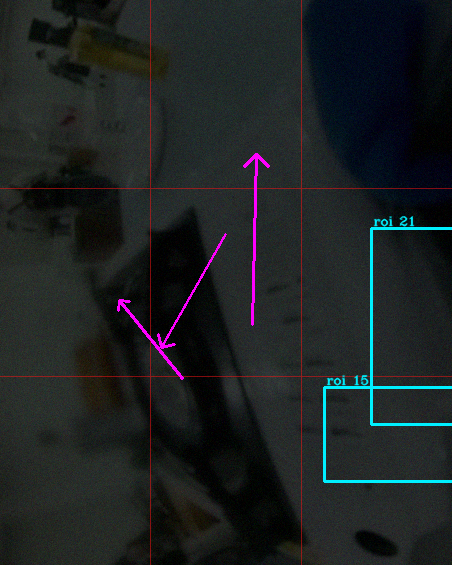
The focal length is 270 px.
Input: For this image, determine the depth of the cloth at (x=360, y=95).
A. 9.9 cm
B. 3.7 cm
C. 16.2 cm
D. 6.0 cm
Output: D.
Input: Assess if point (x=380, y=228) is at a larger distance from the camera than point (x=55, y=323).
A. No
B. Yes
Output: A.
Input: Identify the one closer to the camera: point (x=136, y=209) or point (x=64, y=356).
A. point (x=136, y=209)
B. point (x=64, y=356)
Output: A.
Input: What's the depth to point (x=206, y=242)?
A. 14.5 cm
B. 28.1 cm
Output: A.
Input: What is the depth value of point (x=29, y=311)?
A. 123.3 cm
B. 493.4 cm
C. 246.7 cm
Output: B.
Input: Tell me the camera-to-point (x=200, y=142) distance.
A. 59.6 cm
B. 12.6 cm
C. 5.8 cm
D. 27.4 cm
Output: D.
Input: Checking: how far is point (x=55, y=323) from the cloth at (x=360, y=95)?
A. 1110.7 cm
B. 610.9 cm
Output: B.
